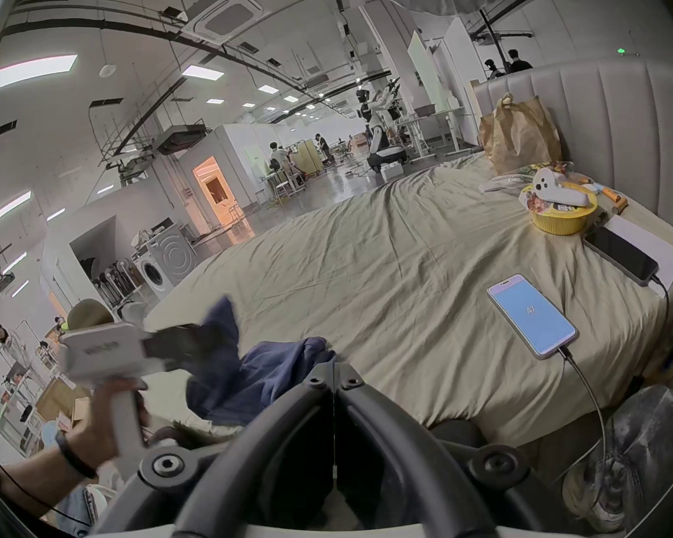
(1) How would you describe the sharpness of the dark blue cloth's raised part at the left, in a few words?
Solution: Blurred, apparently by motion.
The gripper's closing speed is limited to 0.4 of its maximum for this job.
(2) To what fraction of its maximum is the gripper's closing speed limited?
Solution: The closing speed is limited to 0.4 of its maximum.
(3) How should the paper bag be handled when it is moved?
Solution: It should be gripped gently near the top and kept upright so that it neither tears nor spills.
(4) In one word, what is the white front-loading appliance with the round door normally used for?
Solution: Laundry
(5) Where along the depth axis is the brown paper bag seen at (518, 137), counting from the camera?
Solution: 0.52m.
